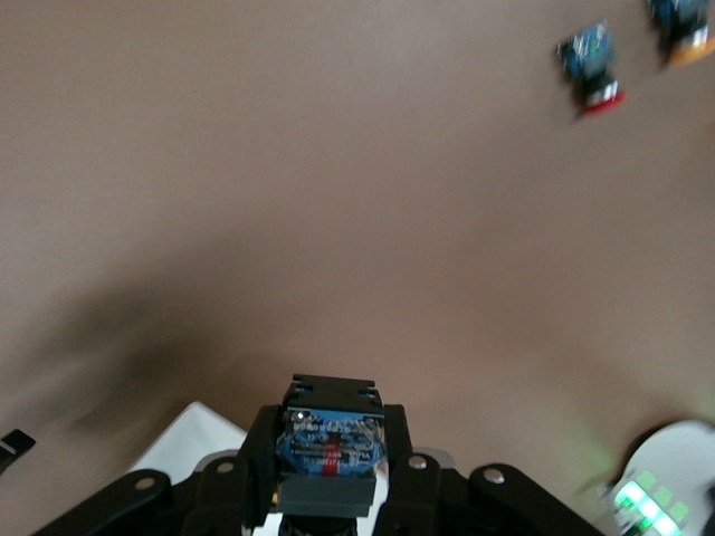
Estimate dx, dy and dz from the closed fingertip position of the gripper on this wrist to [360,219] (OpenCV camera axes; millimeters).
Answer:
(11, -111, 281)

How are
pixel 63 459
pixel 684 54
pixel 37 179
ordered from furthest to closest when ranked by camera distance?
pixel 63 459, pixel 684 54, pixel 37 179

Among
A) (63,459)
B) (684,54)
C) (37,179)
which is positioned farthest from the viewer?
(63,459)

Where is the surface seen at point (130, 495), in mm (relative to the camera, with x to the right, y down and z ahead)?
(-55, 54, 102)

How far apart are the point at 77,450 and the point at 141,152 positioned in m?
0.335

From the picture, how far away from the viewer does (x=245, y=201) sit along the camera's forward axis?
0.421 metres

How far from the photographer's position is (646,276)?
1.726ft

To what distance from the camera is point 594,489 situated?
2.060 ft

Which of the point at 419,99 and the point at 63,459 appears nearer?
the point at 419,99

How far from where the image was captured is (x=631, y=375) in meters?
0.572

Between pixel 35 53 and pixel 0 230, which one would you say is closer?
pixel 35 53

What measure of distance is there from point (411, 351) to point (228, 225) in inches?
9.72

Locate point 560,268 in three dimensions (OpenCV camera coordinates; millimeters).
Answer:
(233, -1, 502)

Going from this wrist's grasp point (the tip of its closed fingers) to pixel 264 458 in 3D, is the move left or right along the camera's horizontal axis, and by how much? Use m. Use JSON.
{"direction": "left", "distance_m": 0.018}

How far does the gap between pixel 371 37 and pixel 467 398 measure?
41.8cm

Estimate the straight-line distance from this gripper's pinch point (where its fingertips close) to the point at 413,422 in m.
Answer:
0.400

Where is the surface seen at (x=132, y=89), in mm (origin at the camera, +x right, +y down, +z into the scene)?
(-200, -158, 376)

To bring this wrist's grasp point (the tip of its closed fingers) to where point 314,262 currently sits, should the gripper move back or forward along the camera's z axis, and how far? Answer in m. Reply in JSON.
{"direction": "forward", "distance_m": 0.287}

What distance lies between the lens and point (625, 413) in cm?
59.1

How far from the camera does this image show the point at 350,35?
0.391 metres

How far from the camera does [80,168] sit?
0.388 m

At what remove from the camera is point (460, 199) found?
1.495 ft

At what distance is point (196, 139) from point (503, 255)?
13.38 inches

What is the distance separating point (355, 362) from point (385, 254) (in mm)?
131

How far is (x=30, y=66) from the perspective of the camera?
1.177 feet

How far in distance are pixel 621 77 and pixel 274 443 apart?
0.497 metres
